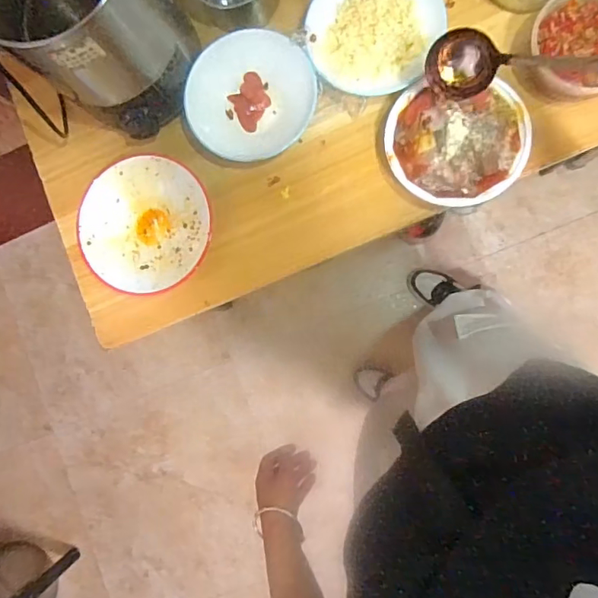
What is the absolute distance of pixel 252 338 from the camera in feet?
4.70

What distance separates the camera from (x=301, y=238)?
2.242 feet

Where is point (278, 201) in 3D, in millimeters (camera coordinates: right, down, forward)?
(-28, -133, 678)

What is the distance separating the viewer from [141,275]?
2.226 feet

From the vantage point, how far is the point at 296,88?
2.178 feet

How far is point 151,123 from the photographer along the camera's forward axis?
25.54 inches

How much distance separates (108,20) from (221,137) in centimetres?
18.5

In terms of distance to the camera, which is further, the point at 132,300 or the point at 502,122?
the point at 132,300

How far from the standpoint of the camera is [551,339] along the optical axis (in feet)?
4.40

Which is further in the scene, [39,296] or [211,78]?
[39,296]

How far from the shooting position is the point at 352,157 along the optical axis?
0.68m

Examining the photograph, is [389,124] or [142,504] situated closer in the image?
[389,124]

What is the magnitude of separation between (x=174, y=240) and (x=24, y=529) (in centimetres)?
125.5

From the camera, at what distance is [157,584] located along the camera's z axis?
4.832ft

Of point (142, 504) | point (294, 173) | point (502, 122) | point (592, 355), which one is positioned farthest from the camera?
point (142, 504)

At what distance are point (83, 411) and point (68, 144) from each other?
948mm

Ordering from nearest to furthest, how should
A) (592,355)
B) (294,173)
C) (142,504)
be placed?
(294,173), (592,355), (142,504)

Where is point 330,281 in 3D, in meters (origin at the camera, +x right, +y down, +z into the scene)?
(0.086, -0.053, 1.414)

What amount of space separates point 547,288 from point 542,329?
107 mm

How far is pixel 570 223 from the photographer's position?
4.408 ft

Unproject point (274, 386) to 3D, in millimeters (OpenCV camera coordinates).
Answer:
(-73, 248, 1447)

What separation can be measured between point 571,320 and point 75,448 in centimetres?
141.8

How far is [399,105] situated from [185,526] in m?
1.29
